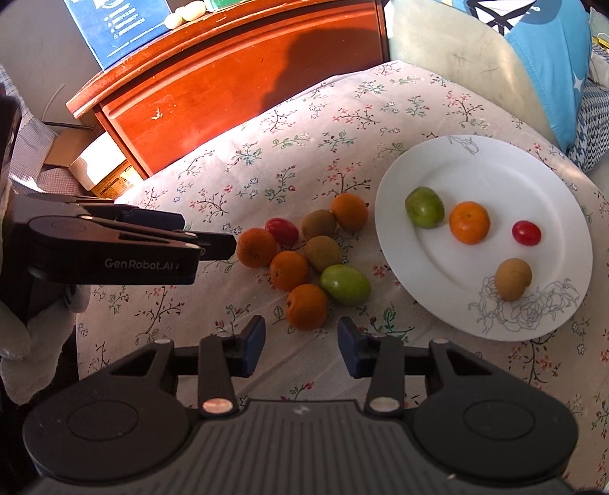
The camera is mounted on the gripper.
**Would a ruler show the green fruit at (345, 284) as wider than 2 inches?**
no

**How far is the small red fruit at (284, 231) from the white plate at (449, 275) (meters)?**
0.132 meters

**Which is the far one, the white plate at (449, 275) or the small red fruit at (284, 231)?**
the small red fruit

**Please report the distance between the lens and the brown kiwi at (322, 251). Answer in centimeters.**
20.2 centimeters

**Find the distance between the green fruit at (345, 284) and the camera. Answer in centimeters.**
18.1 centimeters

